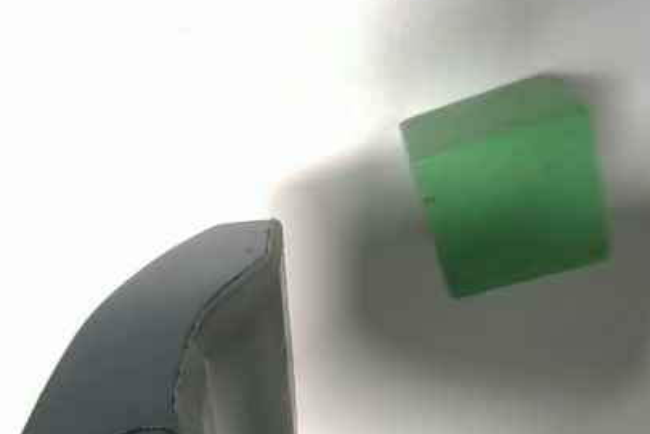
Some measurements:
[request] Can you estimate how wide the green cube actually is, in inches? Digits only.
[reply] 1.6
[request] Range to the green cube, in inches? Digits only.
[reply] 5.8
